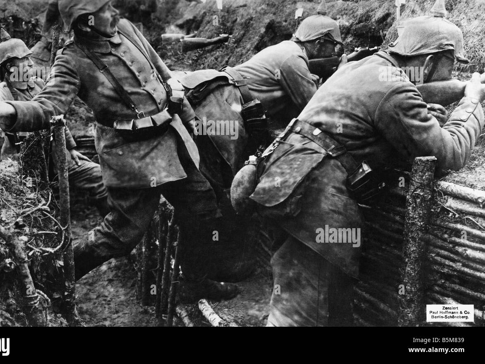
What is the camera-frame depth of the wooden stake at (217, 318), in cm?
394.5
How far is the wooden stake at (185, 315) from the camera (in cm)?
418.8
